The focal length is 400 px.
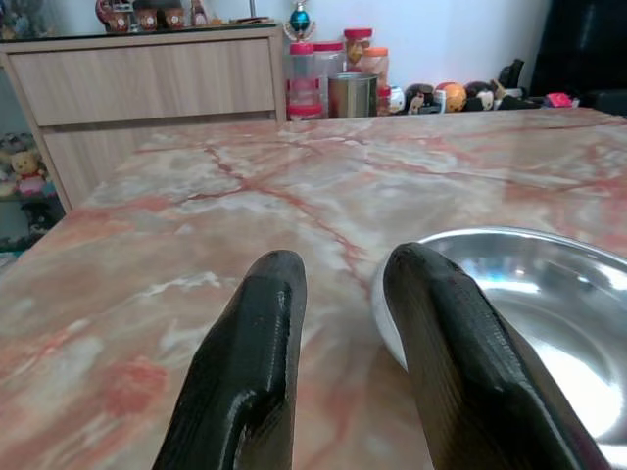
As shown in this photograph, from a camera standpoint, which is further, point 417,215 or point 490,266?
point 417,215

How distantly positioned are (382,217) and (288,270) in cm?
33.0

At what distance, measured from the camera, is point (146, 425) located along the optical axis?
0.21 metres

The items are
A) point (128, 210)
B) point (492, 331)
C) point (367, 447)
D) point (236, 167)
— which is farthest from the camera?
point (236, 167)

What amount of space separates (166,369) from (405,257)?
8.10 inches

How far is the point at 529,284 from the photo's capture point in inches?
10.58

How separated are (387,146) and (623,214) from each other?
0.33 m

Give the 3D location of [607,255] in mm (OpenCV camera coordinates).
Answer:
(181, 11, 242)

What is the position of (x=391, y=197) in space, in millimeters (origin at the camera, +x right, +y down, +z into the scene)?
(87, -45, 450)

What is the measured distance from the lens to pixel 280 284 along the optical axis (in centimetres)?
7.7

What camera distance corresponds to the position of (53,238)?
412 mm

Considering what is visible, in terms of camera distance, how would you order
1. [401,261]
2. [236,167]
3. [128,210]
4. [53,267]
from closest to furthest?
[401,261] → [53,267] → [128,210] → [236,167]

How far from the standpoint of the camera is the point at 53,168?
978mm

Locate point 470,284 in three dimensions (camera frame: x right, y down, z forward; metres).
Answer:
(0.029, 0.009, 0.073)

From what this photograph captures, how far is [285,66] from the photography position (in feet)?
3.71

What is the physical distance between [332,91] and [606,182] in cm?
85.6

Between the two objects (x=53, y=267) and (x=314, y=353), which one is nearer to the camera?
(x=314, y=353)

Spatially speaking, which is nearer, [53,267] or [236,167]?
[53,267]

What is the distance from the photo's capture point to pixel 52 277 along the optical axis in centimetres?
34.7

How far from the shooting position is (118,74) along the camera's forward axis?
34.18 inches

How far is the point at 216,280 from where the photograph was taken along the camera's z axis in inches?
12.84

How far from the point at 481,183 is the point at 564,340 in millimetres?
272

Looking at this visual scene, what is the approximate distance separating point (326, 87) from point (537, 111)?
63.4 centimetres
